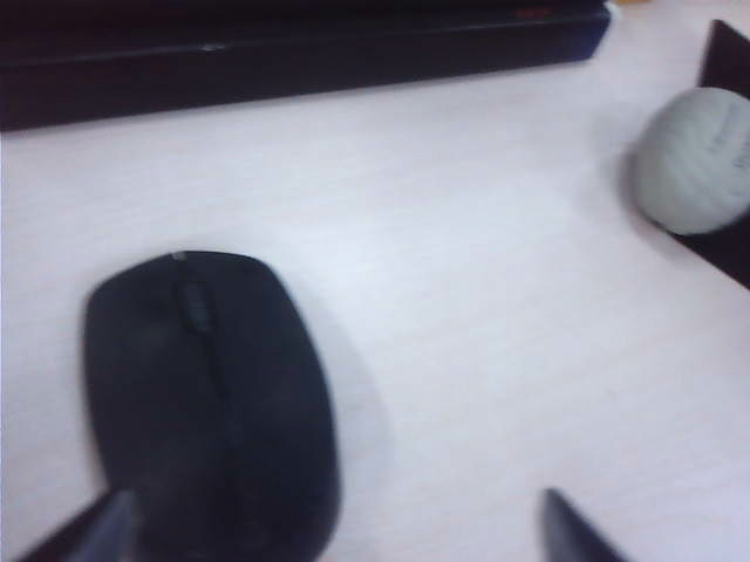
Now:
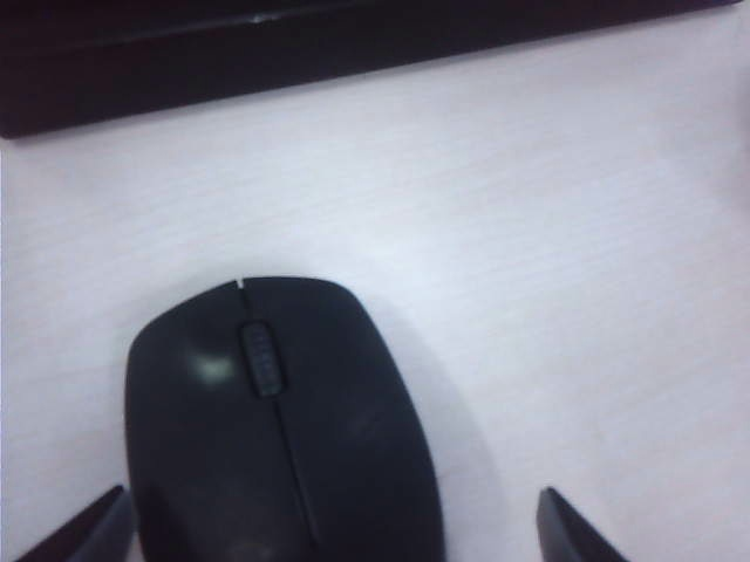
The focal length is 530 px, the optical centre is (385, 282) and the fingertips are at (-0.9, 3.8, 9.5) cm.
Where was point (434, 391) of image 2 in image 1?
[335, 346]
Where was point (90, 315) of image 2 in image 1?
[64, 274]
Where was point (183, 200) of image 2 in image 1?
[141, 188]
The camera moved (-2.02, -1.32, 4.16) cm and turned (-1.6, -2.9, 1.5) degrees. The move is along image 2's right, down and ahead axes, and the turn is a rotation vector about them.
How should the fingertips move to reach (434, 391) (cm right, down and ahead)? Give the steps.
Match in image 1: (335, 346)
Lens distortion: small
Corrected for the turn = (335, 346) rotated by (1.6, 2.9, -1.5) degrees = (364, 332)
Shift in x = 364 - 434 = -70 px
Pixels from centre = 364 - 385 = -21 px
Depth = (focal length · move right - pixels from centre · move ahead) / shift = (530 · (-2.02) - (-21) · 4.16) / (-70) = (-1070.6 - (-87.36)) / (-70) = -983.24 / (-70) = 14.0 cm
Right of the camera = (x - centre x) · depth / focal length = (434 - 385) · 14.0 / 530 = 1.3 cm
Down from the camera = (y - centre y) · depth / focal length = (391 - 282) · 14.0 / 530 = 2.9 cm
From the fingertips = (right, down, depth) - fingertips = (1.3, 2.9, 14.0) - (-0.9, 3.8, 9.5) = (2.2, -0.9, 4.5) cm
Between the fingers? no
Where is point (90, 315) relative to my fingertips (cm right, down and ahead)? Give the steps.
Match in image 1: (64, 274)
Lens distortion: small
Corrected for the turn = (64, 274) rotated by (1.6, 2.9, -1.5) degrees = (99, 267)
Shift in y = 267 - 315 = -48 px
Pixels from centre = 267 - 282 = -15 px
Depth = (focal length · move down - pixels from centre · move ahead) / shift = (530 · (-1.32) - (-15) · 4.16) / (-48) = (-699.6 - (-62.4)) / (-48) = -637.2 / (-48) = 13.3 cm
Right of the camera = (x - centre x) · depth / focal length = (90 - 385) · 13.3 / 530 = -7.4 cm
Down from the camera = (y - centre y) · depth / focal length = (315 - 282) · 13.3 / 530 = 0.8 cm
From the fingertips = (right, down, depth) - fingertips = (-7.4, 0.8, 13.3) - (-0.9, 3.8, 9.5) = (-6.5, -3.0, 3.8) cm
Between the fingers? no
